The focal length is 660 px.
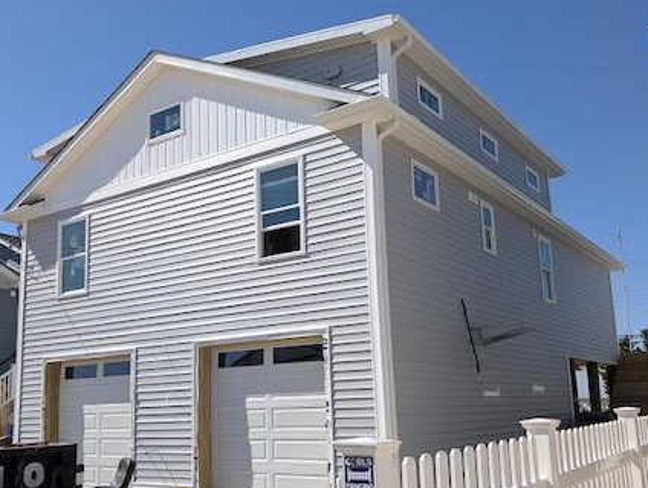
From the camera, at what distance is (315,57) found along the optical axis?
1166 centimetres

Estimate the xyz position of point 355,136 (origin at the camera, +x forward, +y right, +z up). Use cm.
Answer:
(979, 45, 156)

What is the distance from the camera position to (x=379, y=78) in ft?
35.7

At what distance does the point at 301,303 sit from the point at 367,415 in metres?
1.95

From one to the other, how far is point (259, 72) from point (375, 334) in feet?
16.4

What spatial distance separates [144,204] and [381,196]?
4.95 meters

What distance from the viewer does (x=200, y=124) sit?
1174 centimetres

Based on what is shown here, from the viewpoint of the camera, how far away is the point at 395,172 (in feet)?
33.1

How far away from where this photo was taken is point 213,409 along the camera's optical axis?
414 inches

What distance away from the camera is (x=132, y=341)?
11583 millimetres

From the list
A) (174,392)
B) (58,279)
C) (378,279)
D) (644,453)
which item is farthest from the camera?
(58,279)

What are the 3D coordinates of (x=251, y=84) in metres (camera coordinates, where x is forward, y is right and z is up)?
(11.04, -1.21, 2.62)

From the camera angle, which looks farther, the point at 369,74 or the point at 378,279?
the point at 369,74

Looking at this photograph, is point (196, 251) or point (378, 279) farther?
point (196, 251)

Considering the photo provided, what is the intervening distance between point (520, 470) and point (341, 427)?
5.52 m

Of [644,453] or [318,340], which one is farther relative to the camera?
[318,340]

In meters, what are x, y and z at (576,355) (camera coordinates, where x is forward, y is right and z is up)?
(17.49, 6.62, -2.93)

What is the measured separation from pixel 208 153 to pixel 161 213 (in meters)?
1.43

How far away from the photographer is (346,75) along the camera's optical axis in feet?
37.0

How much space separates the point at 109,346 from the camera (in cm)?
1192

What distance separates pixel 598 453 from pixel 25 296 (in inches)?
481

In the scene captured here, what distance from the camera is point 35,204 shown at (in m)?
14.0

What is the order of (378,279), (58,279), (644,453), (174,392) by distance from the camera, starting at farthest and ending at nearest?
1. (58,279)
2. (174,392)
3. (378,279)
4. (644,453)
